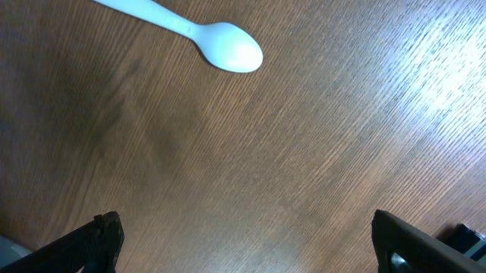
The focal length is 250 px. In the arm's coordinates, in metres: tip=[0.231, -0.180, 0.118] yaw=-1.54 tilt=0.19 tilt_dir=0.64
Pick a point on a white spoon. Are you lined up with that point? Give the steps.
White spoon: pixel (230, 48)
Spot straight below the gripper: (257, 136)
Offset right in the picture: about -0.022 m
Offset up in the picture: about 0.073 m
Picture right, in the arm's axes = (cos(yaw), sin(yaw)) = (cos(-1.54), sin(-1.54)) = (0.031, -1.000)
Picture up, in the arm's axes = (-sin(yaw), cos(yaw)) = (1.000, 0.031)
Move = offset right * picture right + offset up * picture up = -0.022 * (0.031, -1.000) + 0.073 * (1.000, 0.031) = (0.072, 0.024) m
Goal = tip + move = (0.231, -0.180) + (0.072, 0.024) = (0.303, -0.156) m
Distance to move = sqrt(0.072^2 + 0.024^2) = 0.076 m
Lined up (within 0.02 m)? 0.076 >= 0.02, so no
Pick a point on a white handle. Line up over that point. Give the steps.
White handle: pixel (168, 21)
Spot straight below the gripper: (257, 136)
Offset right in the picture: about -0.073 m
Offset up in the picture: about 0.094 m
Picture right, in the arm's axes = (cos(yaw), sin(yaw)) = (cos(-1.54), sin(-1.54)) = (0.031, -1.000)
Picture up, in the arm's axes = (-sin(yaw), cos(yaw)) = (1.000, 0.031)
Move = offset right * picture right + offset up * picture up = -0.073 * (0.031, -1.000) + 0.094 * (1.000, 0.031) = (0.092, 0.076) m
Goal = tip + move = (0.231, -0.180) + (0.092, 0.076) = (0.323, -0.104) m
Distance to move = sqrt(0.092^2 + 0.076^2) = 0.119 m
Already lined up (within 0.02 m)? 0.119 >= 0.02, so no
